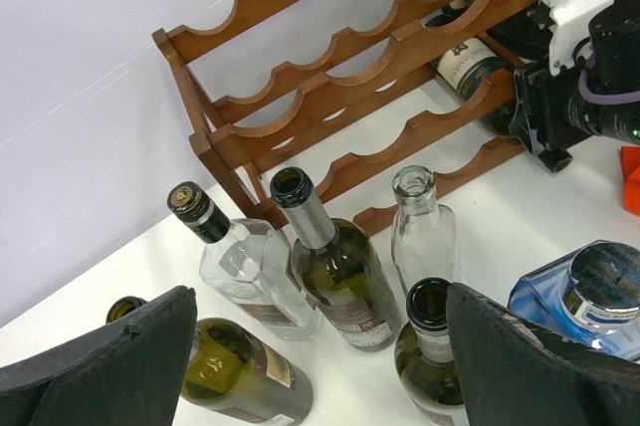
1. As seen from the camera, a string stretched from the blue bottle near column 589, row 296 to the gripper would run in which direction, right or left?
left
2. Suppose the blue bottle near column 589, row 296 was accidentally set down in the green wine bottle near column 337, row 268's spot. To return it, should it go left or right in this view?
right
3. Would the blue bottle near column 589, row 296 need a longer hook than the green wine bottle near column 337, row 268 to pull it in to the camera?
no
